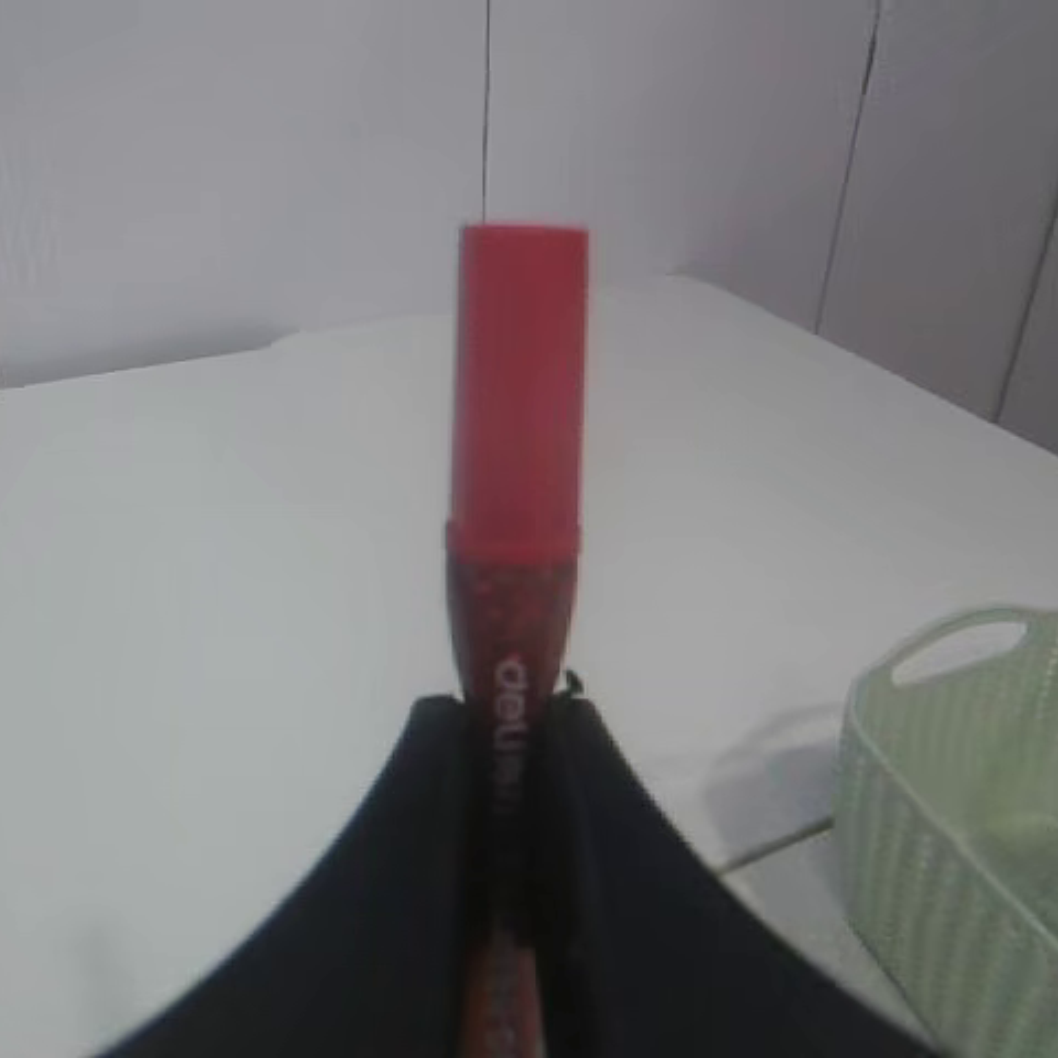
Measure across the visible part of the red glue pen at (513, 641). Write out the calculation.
Physical size ≈ 1.1 cm
Edges: (455, 640), (563, 643)
Size in the image = sqrt((563 - 455)^2 + (643 - 640)^2) = 108 px
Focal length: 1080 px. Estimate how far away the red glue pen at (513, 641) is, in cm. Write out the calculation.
Distance = focal length * physical size / size in the image = 1080 * 1.1 / 108 = 11.0 cm
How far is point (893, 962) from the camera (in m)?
0.37
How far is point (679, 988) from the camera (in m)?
0.07
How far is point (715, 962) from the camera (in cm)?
7.1
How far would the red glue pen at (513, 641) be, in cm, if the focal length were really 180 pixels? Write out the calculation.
Distance = focal length * physical size / size in the image = 180 * 1.1 / 108 = 1.8 cm
